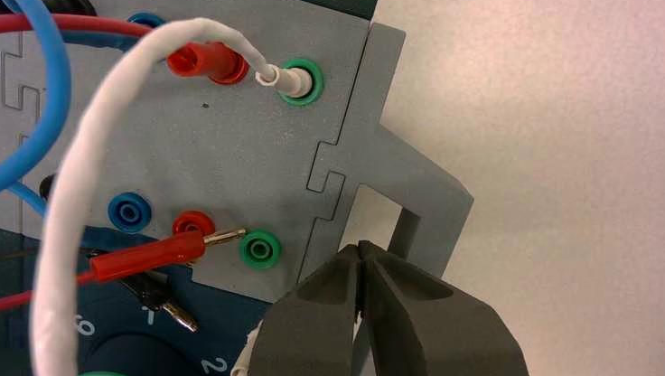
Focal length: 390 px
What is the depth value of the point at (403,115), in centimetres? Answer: 20.1 centimetres
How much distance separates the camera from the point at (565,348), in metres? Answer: 0.240 metres
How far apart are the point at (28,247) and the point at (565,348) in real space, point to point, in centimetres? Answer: 28.8 centimetres
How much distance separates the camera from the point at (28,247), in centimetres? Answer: 13.9 centimetres
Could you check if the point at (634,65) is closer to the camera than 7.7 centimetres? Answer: Nope
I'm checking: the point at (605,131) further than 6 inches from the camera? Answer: Yep
